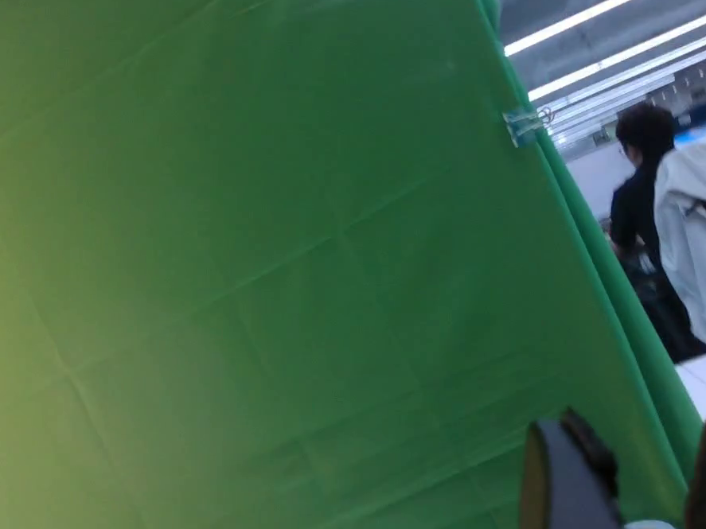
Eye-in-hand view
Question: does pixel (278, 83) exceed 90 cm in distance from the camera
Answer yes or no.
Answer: No

